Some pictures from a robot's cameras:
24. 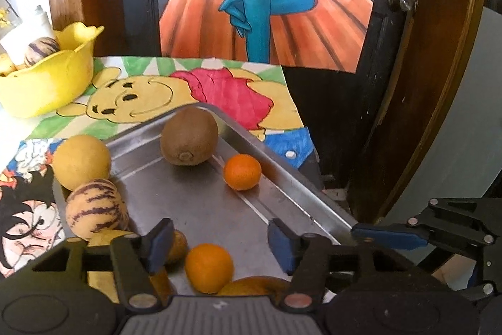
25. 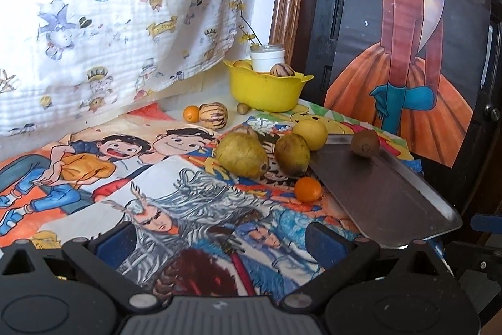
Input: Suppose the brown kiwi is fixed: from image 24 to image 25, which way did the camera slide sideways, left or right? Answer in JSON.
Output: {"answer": "left"}
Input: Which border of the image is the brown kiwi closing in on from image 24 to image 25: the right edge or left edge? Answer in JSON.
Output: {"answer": "right edge"}
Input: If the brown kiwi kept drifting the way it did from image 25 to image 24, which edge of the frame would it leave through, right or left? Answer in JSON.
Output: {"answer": "left"}
